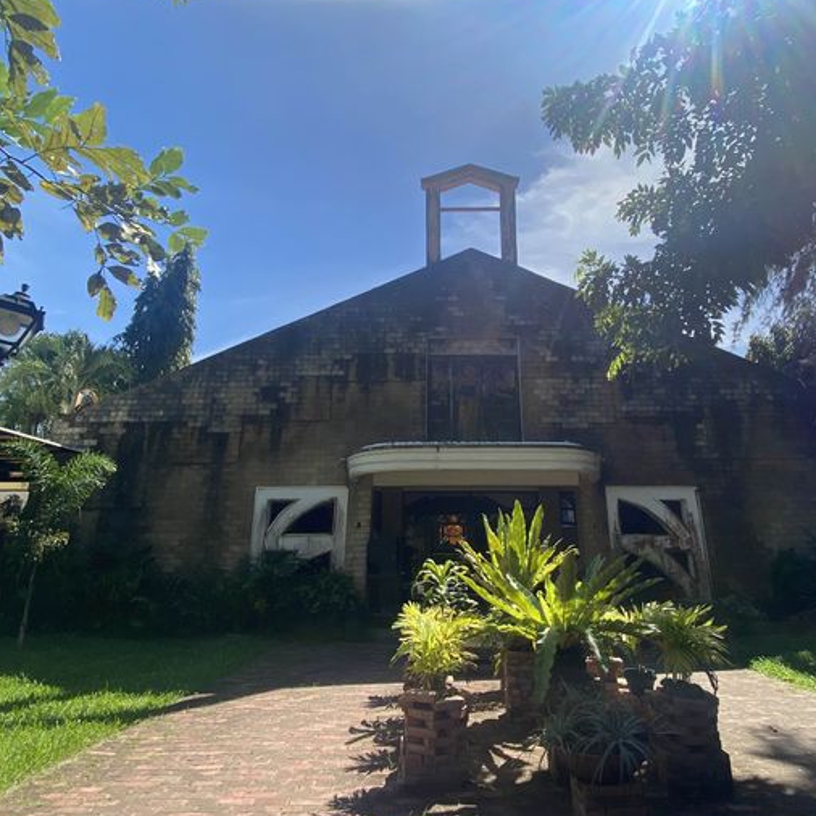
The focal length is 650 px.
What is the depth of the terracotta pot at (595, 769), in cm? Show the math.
Endpoints: (569, 767), (621, 771)
Real span ≈ 27.9 cm
Span in the image = √((621 - 569)² + (771 - 767)²) = 52 px
Distance from the camera = focal length · real span / span in the image = 650 · 27.9 / 52 = 348.8 cm
